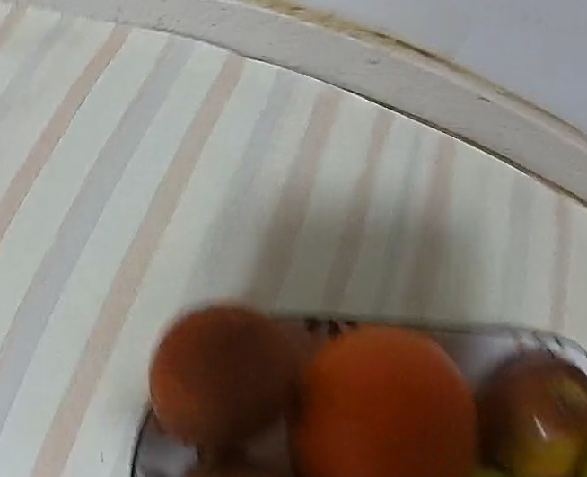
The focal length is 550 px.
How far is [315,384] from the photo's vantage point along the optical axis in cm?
19.4

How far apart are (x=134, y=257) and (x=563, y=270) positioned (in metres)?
0.262

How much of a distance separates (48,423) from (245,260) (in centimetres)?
12.6

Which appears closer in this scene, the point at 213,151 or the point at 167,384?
the point at 167,384

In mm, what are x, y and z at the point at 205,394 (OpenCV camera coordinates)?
(-29, 51, 174)

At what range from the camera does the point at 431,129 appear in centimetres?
35.2

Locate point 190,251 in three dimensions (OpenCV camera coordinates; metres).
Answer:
(-0.052, 0.006, 0.275)

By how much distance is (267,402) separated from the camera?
18.2 centimetres

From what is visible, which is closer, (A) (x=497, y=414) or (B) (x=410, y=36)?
(A) (x=497, y=414)

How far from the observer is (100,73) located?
12.51 inches

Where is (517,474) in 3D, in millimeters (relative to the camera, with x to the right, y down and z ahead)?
(103, 98, 215)

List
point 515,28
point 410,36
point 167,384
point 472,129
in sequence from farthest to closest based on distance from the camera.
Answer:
point 472,129
point 410,36
point 515,28
point 167,384

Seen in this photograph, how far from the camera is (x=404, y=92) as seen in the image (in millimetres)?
341

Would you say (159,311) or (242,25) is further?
(242,25)

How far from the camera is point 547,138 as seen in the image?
1.088ft

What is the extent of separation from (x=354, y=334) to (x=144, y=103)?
191mm

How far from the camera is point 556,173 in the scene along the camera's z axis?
0.352 m

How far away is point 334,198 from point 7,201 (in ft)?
0.585

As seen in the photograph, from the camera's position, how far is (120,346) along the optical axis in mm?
246

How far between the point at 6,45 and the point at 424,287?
301mm

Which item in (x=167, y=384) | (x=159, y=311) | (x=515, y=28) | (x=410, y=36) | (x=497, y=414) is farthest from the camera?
(x=410, y=36)

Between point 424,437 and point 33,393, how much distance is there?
0.173 m

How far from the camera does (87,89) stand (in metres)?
0.310
